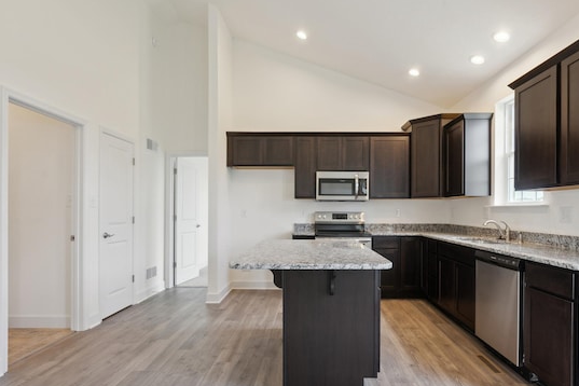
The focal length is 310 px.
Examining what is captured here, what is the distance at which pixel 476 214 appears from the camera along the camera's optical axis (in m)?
3.98

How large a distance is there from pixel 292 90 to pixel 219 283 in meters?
3.20

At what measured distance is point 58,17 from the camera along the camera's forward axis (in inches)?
125

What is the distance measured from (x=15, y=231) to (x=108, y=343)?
1.63 m

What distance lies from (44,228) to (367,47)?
429 centimetres

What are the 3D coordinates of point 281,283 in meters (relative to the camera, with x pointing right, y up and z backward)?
(-0.05, -0.61, -2.09)

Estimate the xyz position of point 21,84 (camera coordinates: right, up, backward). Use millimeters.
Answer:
(-2198, 883, -2743)

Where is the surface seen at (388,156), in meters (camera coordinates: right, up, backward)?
(1.51, 0.54, -4.67)

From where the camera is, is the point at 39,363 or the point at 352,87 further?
the point at 352,87

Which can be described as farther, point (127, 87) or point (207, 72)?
point (207, 72)

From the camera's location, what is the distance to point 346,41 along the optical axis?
4.13 meters

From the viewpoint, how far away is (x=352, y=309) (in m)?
2.02

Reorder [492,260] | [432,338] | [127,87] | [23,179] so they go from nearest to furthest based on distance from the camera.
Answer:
[492,260], [432,338], [23,179], [127,87]

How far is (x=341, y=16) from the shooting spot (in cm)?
363

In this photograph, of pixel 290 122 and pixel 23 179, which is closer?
pixel 23 179

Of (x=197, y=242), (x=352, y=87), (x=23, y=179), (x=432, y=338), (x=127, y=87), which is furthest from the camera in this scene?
(x=197, y=242)

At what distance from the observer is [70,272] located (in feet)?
11.0

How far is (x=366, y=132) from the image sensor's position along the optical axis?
484 cm

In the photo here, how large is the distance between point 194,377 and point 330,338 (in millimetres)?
1098

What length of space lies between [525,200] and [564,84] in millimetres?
1469

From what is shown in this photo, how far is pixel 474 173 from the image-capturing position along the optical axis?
3651 mm

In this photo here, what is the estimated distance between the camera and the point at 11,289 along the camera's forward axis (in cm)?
341

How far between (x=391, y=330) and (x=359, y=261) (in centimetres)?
184
